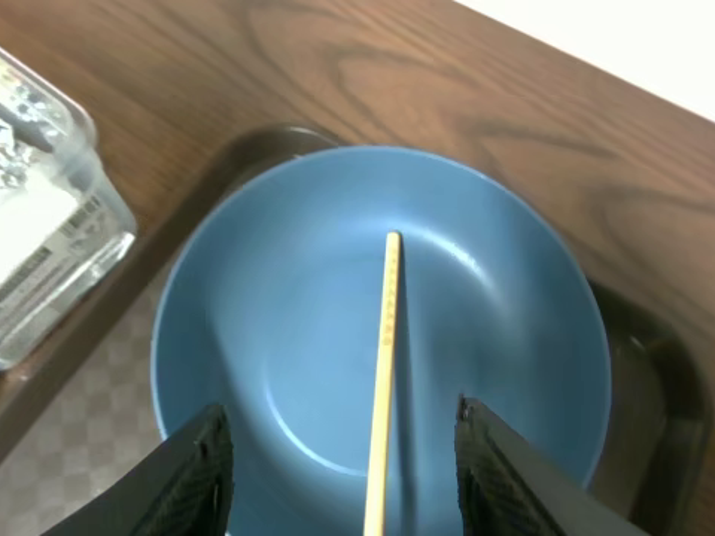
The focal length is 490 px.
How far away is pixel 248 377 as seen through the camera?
0.818 feet

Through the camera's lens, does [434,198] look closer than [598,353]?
No

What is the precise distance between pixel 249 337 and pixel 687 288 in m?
0.257

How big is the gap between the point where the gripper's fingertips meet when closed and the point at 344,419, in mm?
158

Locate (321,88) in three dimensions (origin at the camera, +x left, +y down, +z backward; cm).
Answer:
(2.5, -12.4, -33.1)

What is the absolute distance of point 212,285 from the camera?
244 millimetres

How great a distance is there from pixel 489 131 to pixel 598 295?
0.126 metres

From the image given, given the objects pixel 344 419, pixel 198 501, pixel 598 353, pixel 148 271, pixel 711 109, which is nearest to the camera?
pixel 198 501

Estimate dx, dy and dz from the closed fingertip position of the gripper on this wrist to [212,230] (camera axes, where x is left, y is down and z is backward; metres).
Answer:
(0.067, -0.053, -0.140)

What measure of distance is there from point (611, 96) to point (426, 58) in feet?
0.433

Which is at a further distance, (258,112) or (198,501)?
(258,112)

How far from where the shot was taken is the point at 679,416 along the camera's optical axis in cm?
25.6

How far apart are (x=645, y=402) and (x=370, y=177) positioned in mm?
190

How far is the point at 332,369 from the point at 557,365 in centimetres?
11.1

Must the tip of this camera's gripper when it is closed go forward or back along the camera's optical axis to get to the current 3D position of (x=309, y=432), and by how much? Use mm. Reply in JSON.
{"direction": "forward", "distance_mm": 148}

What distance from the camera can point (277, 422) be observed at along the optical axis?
9.59 inches

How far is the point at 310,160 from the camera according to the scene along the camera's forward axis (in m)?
0.251

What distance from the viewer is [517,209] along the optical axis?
0.247 meters

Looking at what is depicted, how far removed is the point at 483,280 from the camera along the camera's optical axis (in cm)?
27.0

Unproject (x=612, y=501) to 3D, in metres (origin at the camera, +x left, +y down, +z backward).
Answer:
(-0.126, 0.115, -0.244)

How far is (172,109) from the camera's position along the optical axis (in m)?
0.316

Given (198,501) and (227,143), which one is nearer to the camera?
(198,501)

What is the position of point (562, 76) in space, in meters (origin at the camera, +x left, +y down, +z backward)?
(-0.146, -0.137, -0.350)

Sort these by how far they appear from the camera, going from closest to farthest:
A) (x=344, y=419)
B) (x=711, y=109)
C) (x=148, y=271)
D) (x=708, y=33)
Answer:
(x=344, y=419) < (x=148, y=271) < (x=708, y=33) < (x=711, y=109)

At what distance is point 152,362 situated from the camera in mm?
205

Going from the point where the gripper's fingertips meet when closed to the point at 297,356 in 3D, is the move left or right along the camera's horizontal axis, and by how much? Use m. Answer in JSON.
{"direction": "left", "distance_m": 0.027}
